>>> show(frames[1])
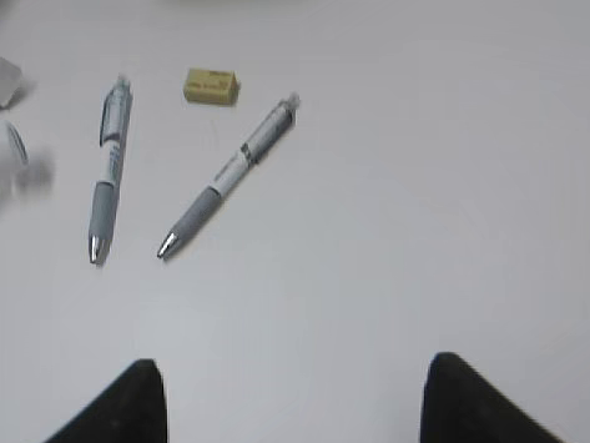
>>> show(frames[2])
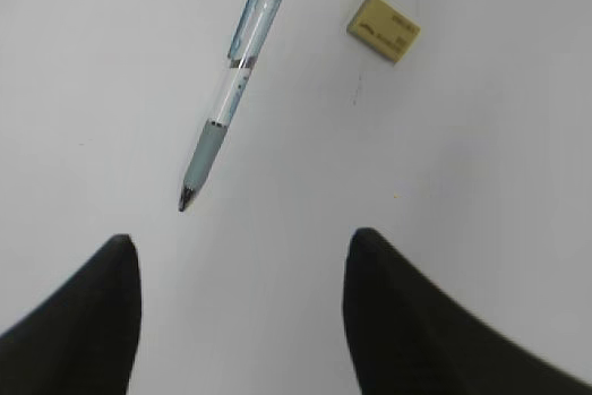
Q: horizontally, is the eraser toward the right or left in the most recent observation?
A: right
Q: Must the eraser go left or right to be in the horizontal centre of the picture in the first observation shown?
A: right
